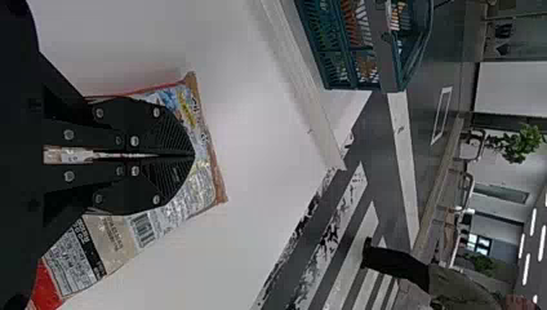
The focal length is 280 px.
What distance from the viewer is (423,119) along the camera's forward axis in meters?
4.595

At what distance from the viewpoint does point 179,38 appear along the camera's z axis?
1.101 ft

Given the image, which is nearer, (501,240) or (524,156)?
(524,156)

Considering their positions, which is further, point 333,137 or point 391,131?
point 391,131

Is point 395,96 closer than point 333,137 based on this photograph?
No

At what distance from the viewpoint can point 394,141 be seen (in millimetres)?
3512

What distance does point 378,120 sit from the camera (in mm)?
2982

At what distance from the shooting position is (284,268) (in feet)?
6.708

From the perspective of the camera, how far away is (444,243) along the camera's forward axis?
8637mm

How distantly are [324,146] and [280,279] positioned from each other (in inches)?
66.59

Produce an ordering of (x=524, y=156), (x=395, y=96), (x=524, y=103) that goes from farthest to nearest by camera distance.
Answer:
(x=524, y=103) > (x=524, y=156) > (x=395, y=96)

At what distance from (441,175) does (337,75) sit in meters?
7.153

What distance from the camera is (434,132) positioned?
17.769 ft

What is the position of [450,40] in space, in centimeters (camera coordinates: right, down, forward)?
(323.1, -211.3, 518.8)

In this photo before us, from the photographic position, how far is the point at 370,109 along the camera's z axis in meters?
2.761

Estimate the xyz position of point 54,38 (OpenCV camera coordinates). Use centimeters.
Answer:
(-19.8, -10.3, 24.7)

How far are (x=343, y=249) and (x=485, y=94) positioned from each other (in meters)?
8.187

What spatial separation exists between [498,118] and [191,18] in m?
10.709

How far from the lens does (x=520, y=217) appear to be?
10417 mm

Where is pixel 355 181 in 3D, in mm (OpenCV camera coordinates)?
(767, 274, 2775)

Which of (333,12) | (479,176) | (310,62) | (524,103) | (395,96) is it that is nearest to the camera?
(333,12)

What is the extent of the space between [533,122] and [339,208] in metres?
8.830

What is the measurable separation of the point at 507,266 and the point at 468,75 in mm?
8369
